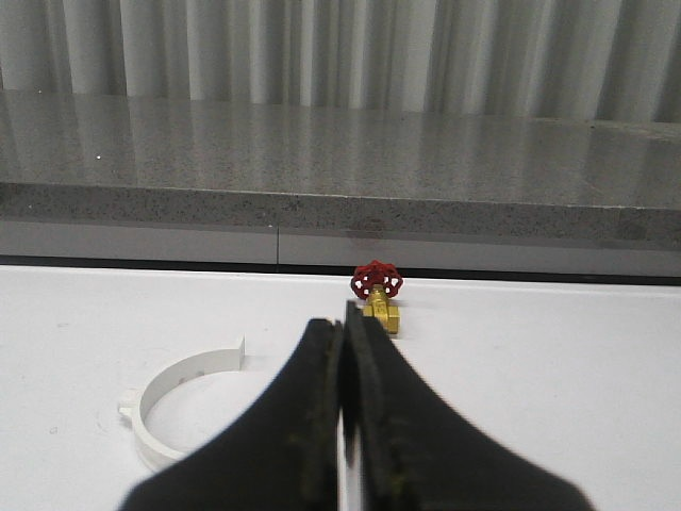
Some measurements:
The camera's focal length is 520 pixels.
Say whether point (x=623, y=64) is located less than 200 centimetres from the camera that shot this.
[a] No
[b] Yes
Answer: b
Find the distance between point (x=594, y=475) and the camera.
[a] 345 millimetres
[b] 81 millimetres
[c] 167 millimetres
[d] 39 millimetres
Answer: a
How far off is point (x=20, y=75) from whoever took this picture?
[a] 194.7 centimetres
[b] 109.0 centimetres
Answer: b
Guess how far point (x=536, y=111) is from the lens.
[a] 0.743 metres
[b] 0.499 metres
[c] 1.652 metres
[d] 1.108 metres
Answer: d
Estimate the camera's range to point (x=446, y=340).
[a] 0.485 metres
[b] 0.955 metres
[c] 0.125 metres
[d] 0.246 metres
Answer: a
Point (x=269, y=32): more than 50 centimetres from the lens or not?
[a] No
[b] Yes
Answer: b
